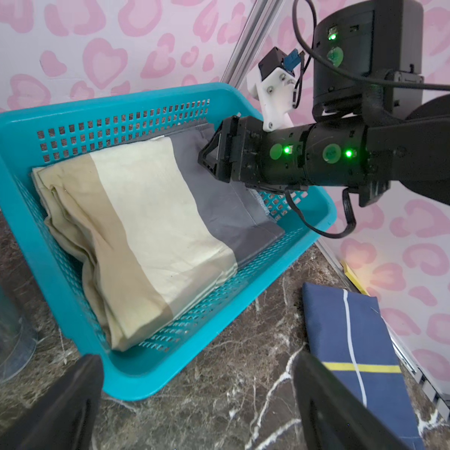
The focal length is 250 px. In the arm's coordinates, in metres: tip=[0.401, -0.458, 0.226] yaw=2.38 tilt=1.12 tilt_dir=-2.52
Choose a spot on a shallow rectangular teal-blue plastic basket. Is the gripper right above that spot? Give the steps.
Shallow rectangular teal-blue plastic basket: pixel (25, 139)
Spot straight below the gripper: (148, 388)
Gap right in the image ≈ -0.140 m
Gap up in the image ≈ 0.189 m
Image right, in the arm's axes = (cos(yaw), sin(yaw)) = (cos(2.38), sin(2.38)) = (-0.724, 0.690)
Image up, in the arm's axes = (-sin(yaw), cos(yaw)) = (-0.690, -0.724)
Move = gap right × image right + gap up × image up = -0.140 × (-0.724, 0.690) + 0.189 × (-0.690, -0.724) = (-0.029, -0.233) m
New position = tip + move = (0.401, -0.458) + (-0.029, -0.233) = (0.372, -0.691) m
Length of the move = √((-0.029)² + (-0.233)²) = 0.235 m
Lined up (within 0.02 m)? 0.235 ≥ 0.02, so no
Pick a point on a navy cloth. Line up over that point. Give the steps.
Navy cloth: pixel (325, 311)
Spot straight below the gripper: (148, 388)
Gap right in the image ≈ 0.265 m
Gap up in the image ≈ 0.100 m
Image right, in the arm's axes = (cos(yaw), sin(yaw)) = (cos(2.38), sin(2.38)) = (-0.724, 0.690)
Image up, in the arm's axes = (-sin(yaw), cos(yaw)) = (-0.690, -0.724)
Move = gap right × image right + gap up × image up = 0.265 × (-0.724, 0.690) + 0.100 × (-0.690, -0.724) = (-0.261, 0.110) m
New position = tip + move = (0.401, -0.458) + (-0.261, 0.110) = (0.140, -0.348) m
Length of the move = √((-0.261)² + 0.110²) = 0.283 m
Lined up already (within 0.02 m)? 0.283 ≥ 0.02, so no
